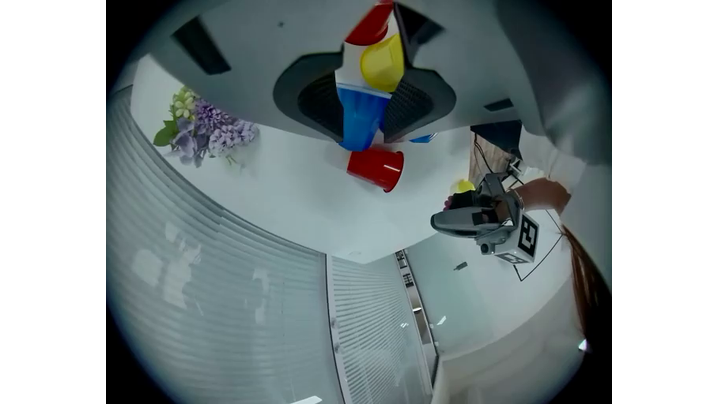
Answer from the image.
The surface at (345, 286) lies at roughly 47.9 cm from the camera.
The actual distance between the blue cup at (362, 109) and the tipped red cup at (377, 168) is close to 8.0 cm.
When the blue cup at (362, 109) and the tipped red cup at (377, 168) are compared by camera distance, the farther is the tipped red cup.
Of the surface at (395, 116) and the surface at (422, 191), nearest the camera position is the surface at (395, 116).
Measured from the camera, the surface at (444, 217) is 16.2 cm away.
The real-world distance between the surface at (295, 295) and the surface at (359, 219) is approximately 31.6 cm.
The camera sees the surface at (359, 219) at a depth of 34.5 cm.
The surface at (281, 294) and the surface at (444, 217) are 44.1 cm apart.
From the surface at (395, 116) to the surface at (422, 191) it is 26.4 cm.
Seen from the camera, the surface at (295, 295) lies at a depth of 28.9 cm.
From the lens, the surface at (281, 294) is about 25.5 cm away.
